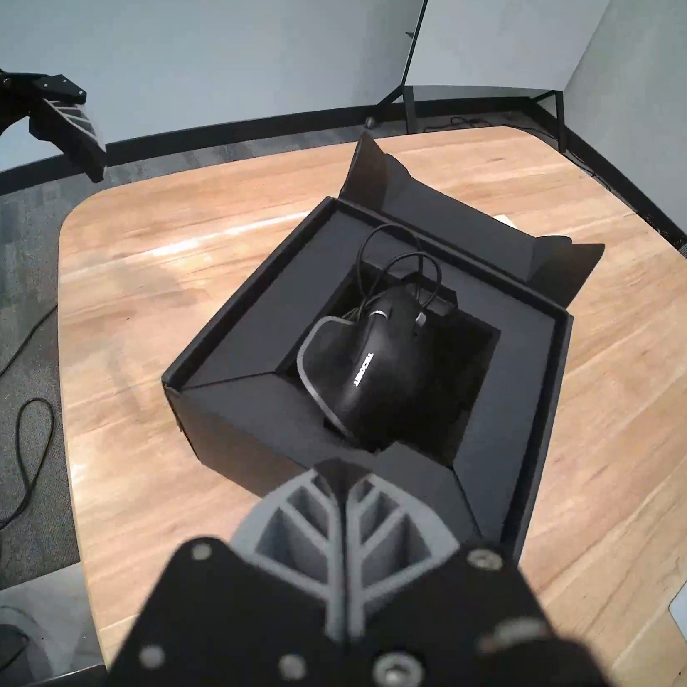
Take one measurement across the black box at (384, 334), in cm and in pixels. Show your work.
Real span ~ 23.4 cm
Endpoints: (234, 294), (560, 382)
Span in the image = sqrt((560 - 234)**2 + (382 - 294)**2) = 338 px
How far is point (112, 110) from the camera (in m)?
1.461
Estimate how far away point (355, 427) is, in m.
0.228
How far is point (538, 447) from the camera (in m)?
0.250
